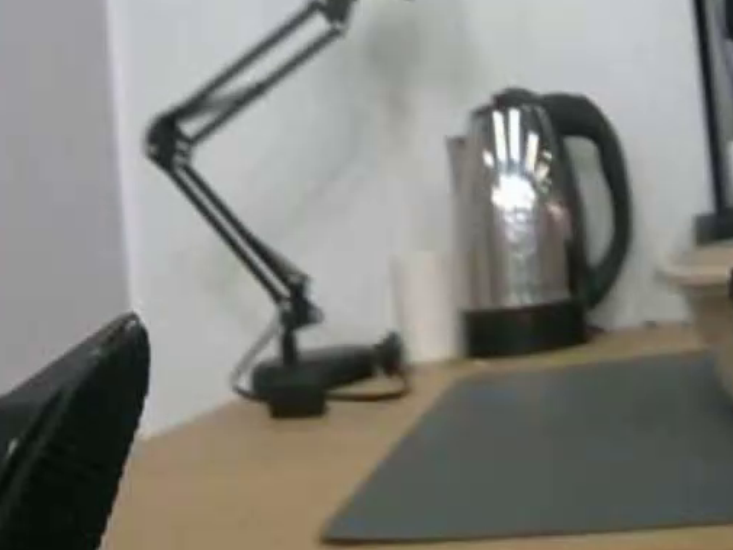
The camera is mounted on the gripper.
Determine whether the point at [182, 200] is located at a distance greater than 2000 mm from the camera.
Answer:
no
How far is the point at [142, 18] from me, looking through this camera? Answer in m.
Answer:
That's 1.084 m.
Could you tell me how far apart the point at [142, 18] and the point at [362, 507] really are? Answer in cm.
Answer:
About 91.7 cm.
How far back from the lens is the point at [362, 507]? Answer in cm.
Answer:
The camera is 32.2 cm from the point at [362, 507].
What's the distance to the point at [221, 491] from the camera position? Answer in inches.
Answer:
Estimated at 15.7 in.
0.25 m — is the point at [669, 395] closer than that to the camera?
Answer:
no
